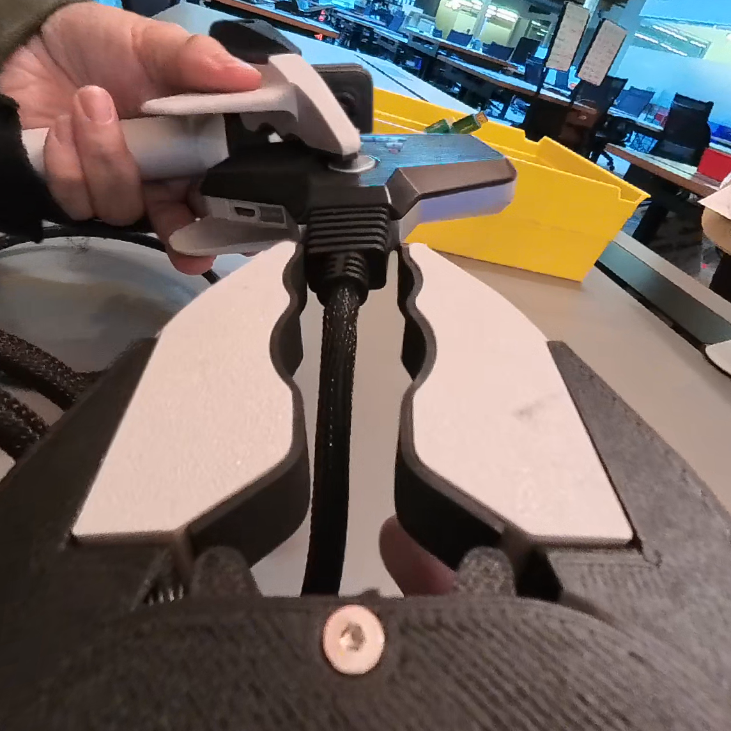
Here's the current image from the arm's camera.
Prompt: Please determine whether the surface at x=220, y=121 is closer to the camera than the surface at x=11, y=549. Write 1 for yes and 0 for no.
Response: 0

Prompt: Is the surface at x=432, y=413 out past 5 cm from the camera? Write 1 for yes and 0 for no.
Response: 1

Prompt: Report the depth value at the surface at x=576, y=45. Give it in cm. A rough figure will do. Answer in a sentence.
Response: The image puts the surface at x=576, y=45 at a depth of 258 cm.

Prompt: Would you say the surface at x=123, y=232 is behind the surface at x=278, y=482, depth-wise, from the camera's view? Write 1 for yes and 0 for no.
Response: 1

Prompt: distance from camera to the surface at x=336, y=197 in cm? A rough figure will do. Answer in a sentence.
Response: The scene depth at the surface at x=336, y=197 is 14 cm.

